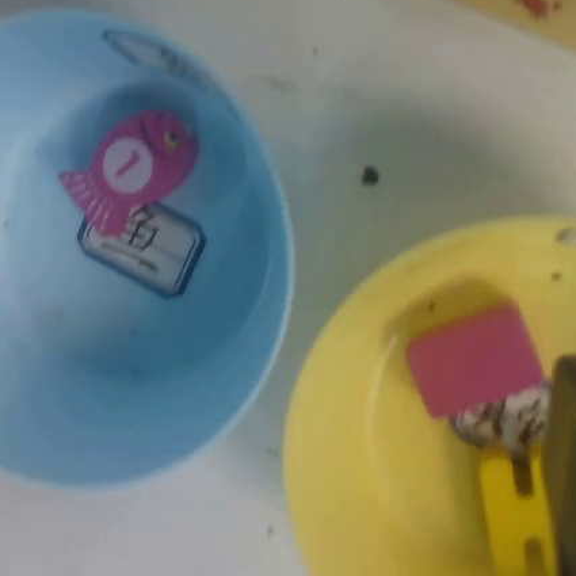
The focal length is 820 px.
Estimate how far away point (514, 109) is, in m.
0.227
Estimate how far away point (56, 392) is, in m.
0.248
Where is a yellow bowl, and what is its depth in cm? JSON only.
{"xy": [358, 468], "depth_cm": 24.0}
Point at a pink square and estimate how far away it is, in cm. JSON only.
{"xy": [475, 357], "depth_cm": 22.9}
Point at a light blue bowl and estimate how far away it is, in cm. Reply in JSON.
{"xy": [73, 251], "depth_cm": 25.9}
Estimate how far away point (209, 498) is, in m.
0.265
